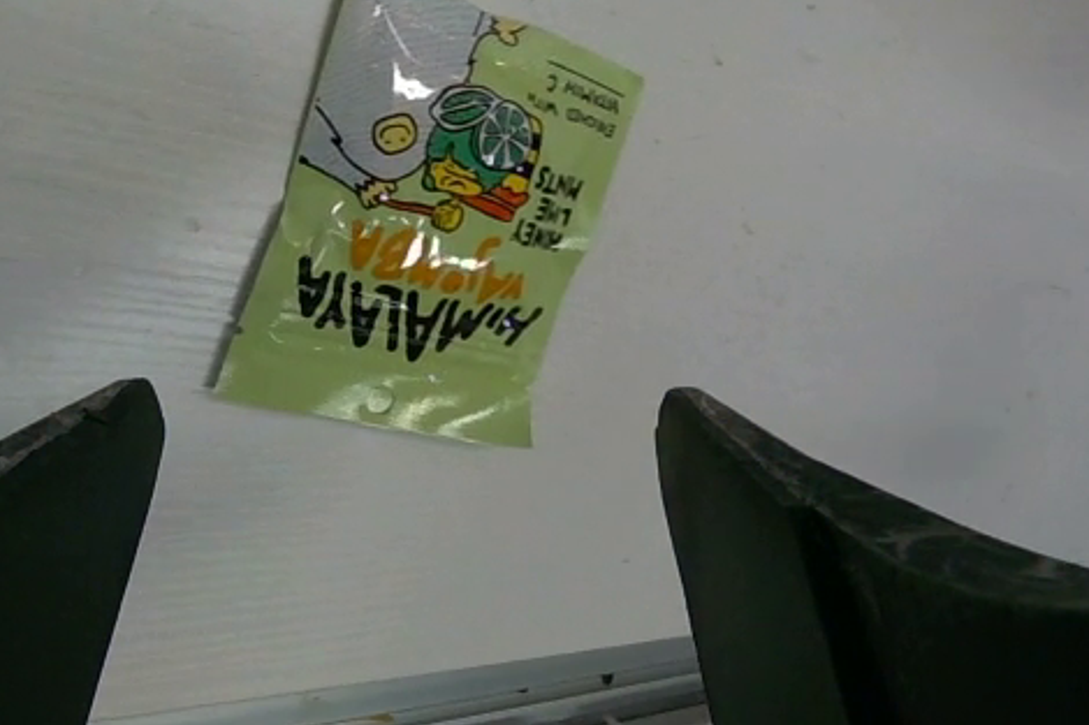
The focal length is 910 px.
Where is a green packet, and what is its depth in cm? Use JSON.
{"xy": [462, 137], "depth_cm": 21.7}
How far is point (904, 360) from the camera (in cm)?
35.1
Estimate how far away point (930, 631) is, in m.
0.066
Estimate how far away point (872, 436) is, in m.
0.358
